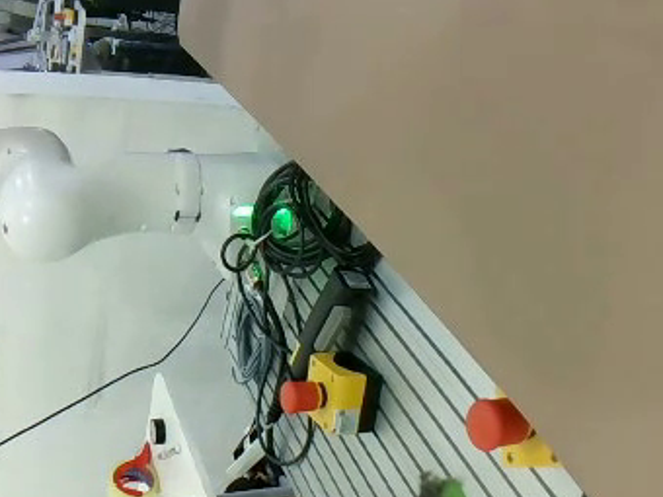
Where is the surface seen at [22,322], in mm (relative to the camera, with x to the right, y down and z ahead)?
(-580, 133, 1243)

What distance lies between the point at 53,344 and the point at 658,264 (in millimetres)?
1187

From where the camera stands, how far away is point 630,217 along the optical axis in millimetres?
379

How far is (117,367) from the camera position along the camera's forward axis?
4.482 feet

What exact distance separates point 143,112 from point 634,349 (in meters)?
0.936

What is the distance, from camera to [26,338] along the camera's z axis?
1.264 meters

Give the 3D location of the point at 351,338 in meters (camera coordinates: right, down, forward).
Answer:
(0.026, 0.106, 0.842)

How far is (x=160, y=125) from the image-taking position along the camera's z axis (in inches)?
45.26

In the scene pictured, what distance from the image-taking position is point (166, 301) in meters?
1.334

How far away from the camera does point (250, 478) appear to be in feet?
3.422

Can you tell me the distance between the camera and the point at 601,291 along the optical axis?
1.317 ft

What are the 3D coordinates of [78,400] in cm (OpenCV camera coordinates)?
(-51.7, 31.0, 137.0)

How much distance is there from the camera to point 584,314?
1.368 ft

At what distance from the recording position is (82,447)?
1446mm
